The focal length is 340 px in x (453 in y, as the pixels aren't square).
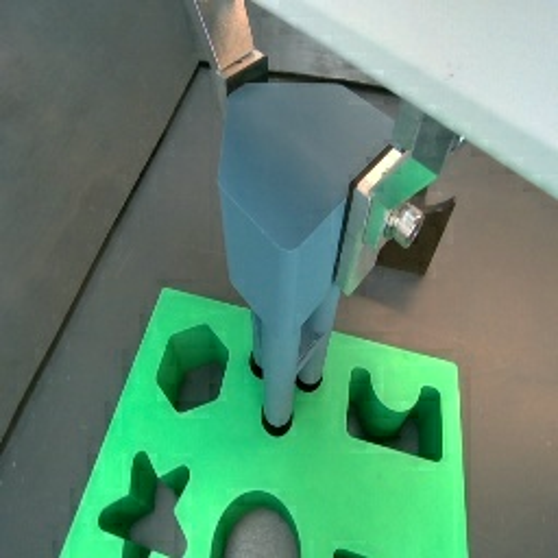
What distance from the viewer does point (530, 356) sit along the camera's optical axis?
29.7cm

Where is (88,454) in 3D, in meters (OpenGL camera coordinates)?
(-0.148, -0.104, -0.271)

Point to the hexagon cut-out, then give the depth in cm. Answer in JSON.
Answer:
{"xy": [197, 373], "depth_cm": 29.4}

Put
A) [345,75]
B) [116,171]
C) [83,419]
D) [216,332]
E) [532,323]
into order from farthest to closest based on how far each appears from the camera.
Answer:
[345,75] > [116,171] > [532,323] > [83,419] > [216,332]

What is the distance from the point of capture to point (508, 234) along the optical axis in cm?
35.8

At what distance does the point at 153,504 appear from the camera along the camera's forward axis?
249mm

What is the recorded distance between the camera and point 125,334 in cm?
31.7

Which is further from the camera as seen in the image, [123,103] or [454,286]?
[123,103]

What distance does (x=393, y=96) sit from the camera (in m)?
0.467

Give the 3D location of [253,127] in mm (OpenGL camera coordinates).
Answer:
(-8, 49, -143)

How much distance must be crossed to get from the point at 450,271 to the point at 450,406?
0.142m

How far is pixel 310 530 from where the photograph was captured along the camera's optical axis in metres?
0.200

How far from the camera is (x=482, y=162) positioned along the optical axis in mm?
407

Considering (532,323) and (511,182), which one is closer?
(532,323)

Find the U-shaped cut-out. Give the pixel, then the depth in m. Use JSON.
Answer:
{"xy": [393, 417], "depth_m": 0.236}

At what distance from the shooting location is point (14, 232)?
30.0 centimetres

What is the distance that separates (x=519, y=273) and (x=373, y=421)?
0.207m

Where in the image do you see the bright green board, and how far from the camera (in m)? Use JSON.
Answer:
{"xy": [328, 447], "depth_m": 0.220}

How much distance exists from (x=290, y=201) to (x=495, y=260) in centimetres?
30.2

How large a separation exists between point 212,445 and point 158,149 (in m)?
0.313
